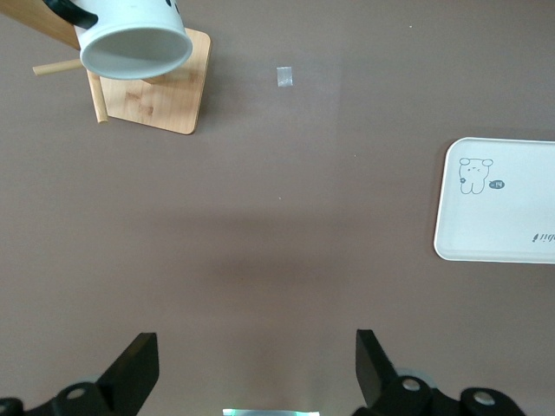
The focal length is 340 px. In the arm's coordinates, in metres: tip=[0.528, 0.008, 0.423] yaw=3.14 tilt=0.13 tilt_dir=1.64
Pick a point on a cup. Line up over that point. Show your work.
Cup: at (132, 39)
Spot straight below the gripper: (271, 193)
Gap right in the image ≈ -0.128 m
Gap up in the image ≈ 0.193 m
Image right, in the arm's axes = (cos(yaw), sin(yaw)) = (cos(3.14), sin(3.14)) = (-1.000, 0.002)
Image up, in the arm's axes = (-sin(yaw), cos(yaw)) = (-0.002, -1.000)
Move = gap right × image right + gap up × image up = -0.128 × (-1.000, 0.002) + 0.193 × (-0.002, -1.000) = (0.128, -0.193) m
Goal = tip + move = (0.528, 0.008) + (0.128, -0.193) = (0.656, -0.185) m
Distance to move = √(0.128² + (-0.193)²) = 0.232 m
Already lined up (within 0.02 m)? 0.232 ≥ 0.02, so no
